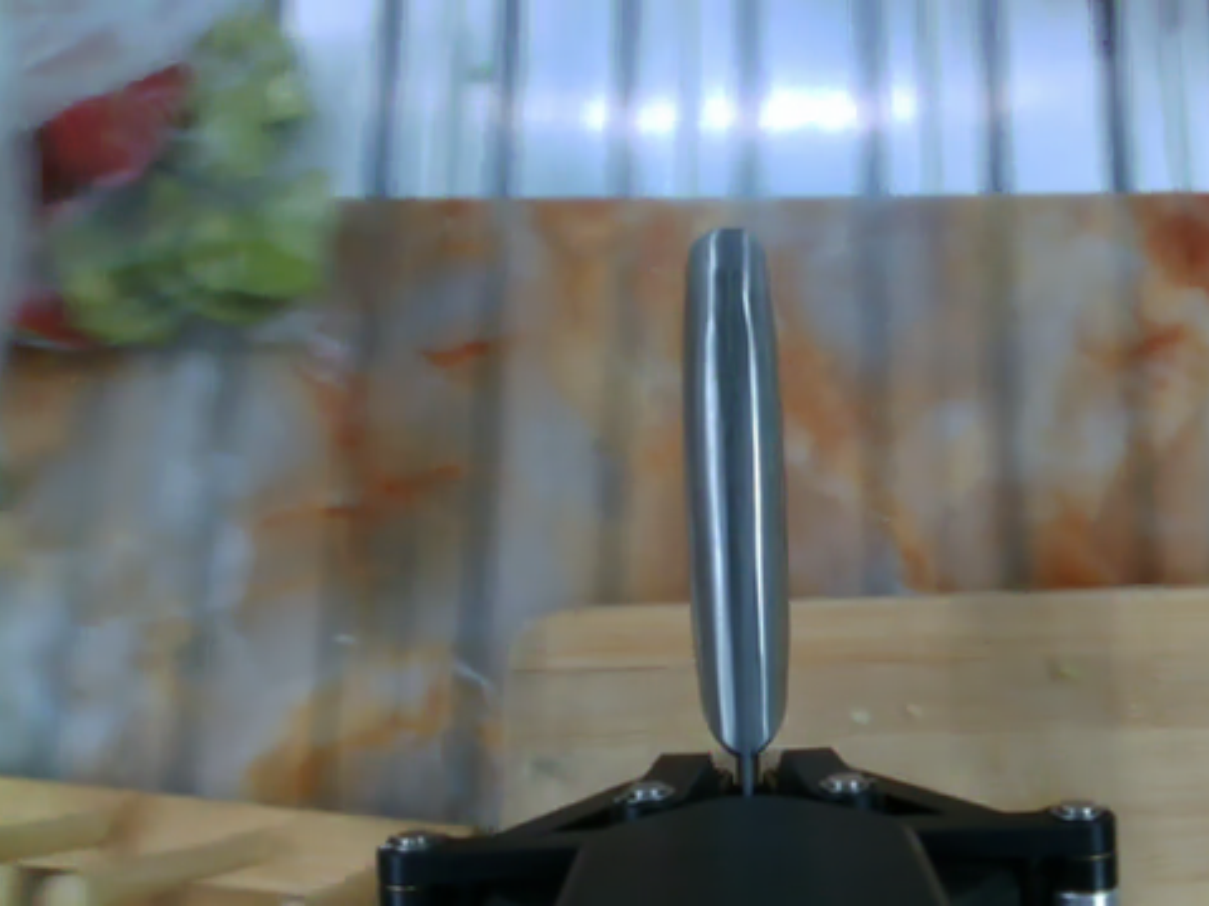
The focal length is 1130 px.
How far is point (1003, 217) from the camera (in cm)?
37.0
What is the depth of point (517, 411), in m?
0.354
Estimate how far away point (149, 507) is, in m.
0.346
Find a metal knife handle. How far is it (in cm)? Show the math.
Position in the image: (734, 391)
Edge pixels: (691, 512), (784, 508)
Apparent span = √((784 - 691)² + (512 - 508)²) = 93 px
Actual span ≈ 1.3 cm
Depth = focal length · actual span / apparent span = 1130 · 1.3 / 93 = 15.8 cm
